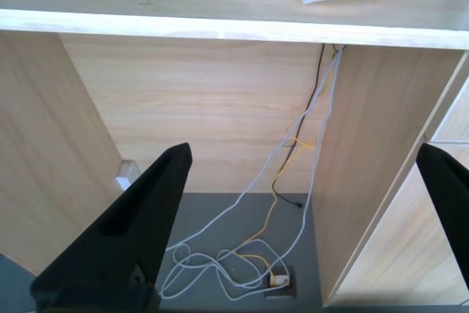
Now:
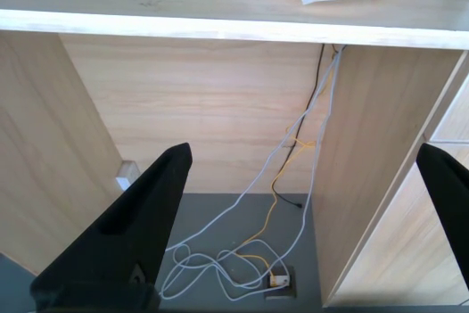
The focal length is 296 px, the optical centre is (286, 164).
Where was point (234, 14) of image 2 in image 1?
[234, 14]
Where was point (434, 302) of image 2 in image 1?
[434, 302]
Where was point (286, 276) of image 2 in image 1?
[286, 276]
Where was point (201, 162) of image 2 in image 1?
[201, 162]
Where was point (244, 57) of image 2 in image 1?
[244, 57]
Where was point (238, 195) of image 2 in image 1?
[238, 195]
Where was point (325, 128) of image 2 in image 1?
[326, 128]
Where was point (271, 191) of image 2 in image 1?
[271, 190]
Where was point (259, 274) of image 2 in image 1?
[260, 273]
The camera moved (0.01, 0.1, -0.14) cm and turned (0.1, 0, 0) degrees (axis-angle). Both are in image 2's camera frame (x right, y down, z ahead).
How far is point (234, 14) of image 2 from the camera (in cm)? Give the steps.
Same point in image 1: (234, 14)
Lens distortion: small
Without the rotation = (234, 14) rotated by (-0.1, 0, 0) degrees = (234, 15)
Parallax in y = 15 − 14 = 1 px, too small to triangulate
Depth by eye ≈ 23.4 cm
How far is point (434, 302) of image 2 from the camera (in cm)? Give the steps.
Same point in image 1: (434, 302)
Lens distortion: small
Without the rotation = (434, 302) rotated by (-0.1, 0, 0) degrees = (434, 303)
Parallax in y = 303 − 302 = 1 px, too small to triangulate
Depth by eye ≈ 96.0 cm
